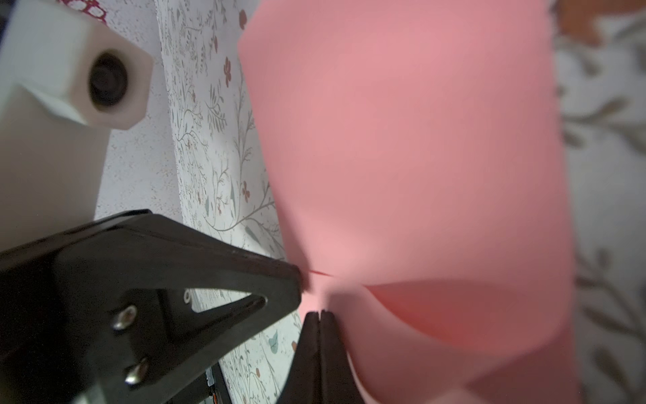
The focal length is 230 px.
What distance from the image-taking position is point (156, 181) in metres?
0.535

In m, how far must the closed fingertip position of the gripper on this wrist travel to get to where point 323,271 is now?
0.021

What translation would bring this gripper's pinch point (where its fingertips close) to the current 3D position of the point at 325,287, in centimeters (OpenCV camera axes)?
(0.3, -1.4, 0.1)

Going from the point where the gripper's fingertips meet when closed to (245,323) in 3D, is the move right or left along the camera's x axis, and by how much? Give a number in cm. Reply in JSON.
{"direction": "left", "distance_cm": 3.1}

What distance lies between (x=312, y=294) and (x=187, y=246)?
56mm

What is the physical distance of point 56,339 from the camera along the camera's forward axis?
2.74 inches

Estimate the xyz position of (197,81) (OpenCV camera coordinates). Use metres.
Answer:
(-0.129, -0.111, 0.234)

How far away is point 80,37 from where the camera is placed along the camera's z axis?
0.069 m

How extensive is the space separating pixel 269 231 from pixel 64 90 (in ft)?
0.318

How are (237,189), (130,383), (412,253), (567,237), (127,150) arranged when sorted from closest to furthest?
(567,237)
(412,253)
(130,383)
(237,189)
(127,150)

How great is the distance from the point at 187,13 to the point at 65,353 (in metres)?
0.278

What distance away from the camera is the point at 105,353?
0.249ft

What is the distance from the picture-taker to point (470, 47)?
0.043m

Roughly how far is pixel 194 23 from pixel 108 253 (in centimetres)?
22.4

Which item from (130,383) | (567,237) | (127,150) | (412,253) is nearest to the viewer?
(567,237)

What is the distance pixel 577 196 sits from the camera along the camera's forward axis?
36mm

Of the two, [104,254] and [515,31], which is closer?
[515,31]

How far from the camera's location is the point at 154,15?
460 mm

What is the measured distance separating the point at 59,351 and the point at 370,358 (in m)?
0.099

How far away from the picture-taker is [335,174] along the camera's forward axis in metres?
0.077

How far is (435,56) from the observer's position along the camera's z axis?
0.047 metres

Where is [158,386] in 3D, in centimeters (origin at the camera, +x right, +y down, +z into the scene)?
(-6.0, 6.6, 8.3)

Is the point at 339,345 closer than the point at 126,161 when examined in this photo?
Yes

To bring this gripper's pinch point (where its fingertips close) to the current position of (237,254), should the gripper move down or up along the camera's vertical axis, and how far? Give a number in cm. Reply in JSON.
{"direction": "up", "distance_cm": 2.7}

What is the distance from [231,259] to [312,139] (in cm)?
5.5

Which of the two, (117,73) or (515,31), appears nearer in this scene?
(515,31)

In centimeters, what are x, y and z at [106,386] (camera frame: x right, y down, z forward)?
(-7.3, 6.0, 7.6)
